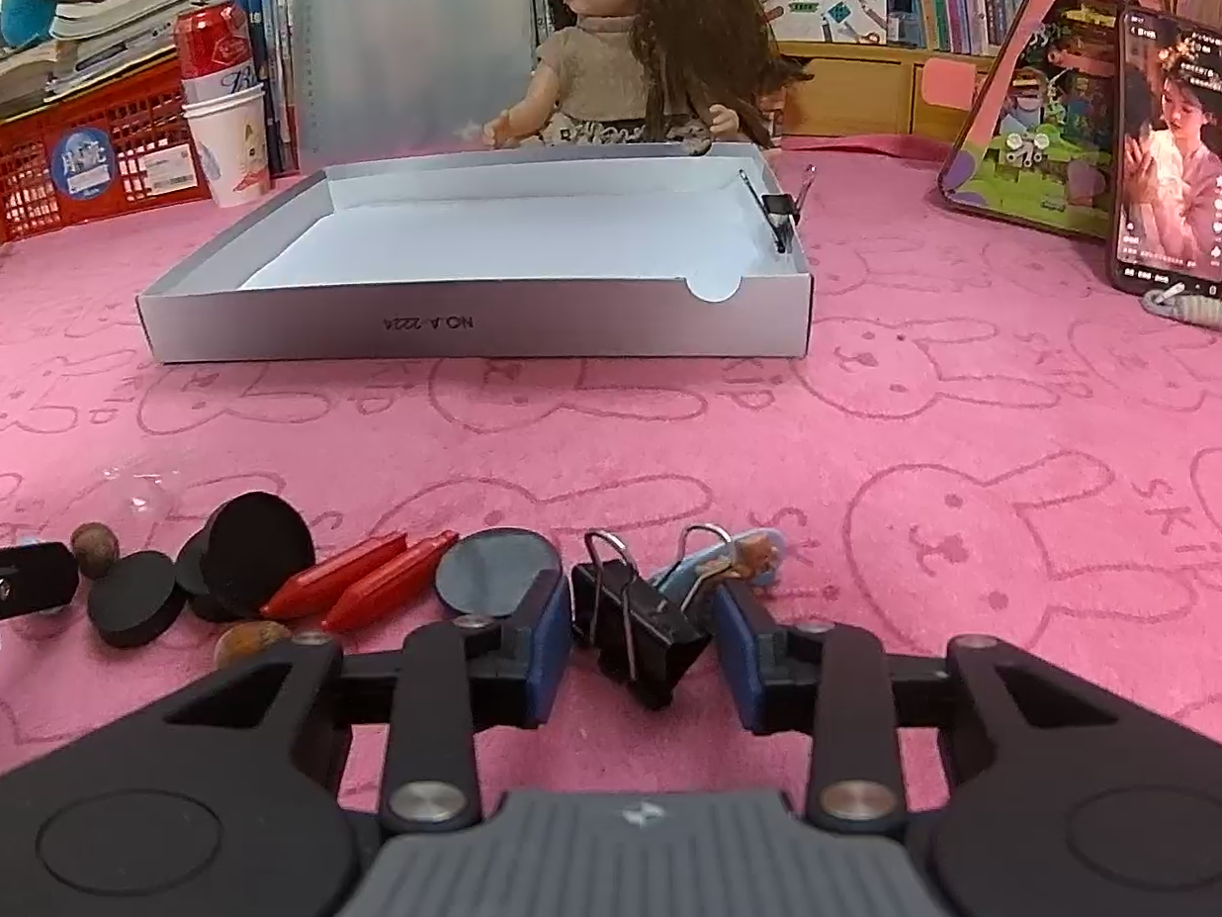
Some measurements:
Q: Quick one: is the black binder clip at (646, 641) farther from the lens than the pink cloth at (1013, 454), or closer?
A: closer
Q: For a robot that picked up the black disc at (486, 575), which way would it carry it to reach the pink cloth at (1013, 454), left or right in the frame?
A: right
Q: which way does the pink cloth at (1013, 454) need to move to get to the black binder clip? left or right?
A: left
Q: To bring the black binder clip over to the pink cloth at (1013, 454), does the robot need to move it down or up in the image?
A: up
